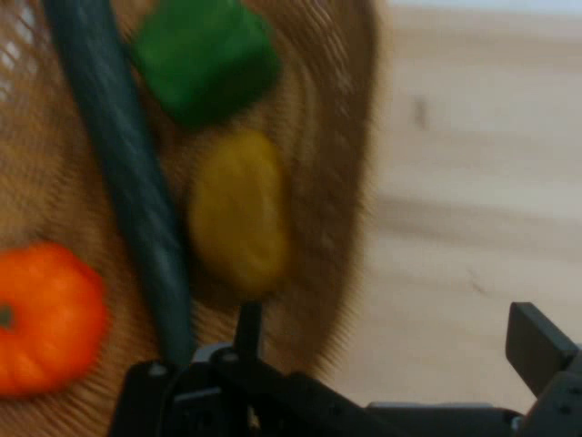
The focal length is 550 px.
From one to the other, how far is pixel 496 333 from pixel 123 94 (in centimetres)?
25.1

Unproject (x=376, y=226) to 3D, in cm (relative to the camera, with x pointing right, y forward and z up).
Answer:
(5.3, 34.1, -0.5)

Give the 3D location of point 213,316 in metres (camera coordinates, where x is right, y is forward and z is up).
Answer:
(-0.046, 0.322, -0.058)

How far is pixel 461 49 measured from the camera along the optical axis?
1.189ft

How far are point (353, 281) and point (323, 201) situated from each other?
68 mm

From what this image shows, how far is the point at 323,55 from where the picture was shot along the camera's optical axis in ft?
1.120

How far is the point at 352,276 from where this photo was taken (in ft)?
0.856

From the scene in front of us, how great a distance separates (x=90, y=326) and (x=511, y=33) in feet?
1.037

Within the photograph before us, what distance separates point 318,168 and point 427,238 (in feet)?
0.261

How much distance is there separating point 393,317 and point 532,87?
169 mm

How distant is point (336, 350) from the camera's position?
0.256 m

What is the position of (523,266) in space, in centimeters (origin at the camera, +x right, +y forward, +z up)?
(13.6, 32.5, -2.8)

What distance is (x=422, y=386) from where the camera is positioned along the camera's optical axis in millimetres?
315

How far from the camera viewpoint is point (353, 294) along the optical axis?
0.260m

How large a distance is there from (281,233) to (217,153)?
56 millimetres

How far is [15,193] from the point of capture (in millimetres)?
350

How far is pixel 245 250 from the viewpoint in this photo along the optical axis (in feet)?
0.967

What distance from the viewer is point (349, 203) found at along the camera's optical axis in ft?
0.923
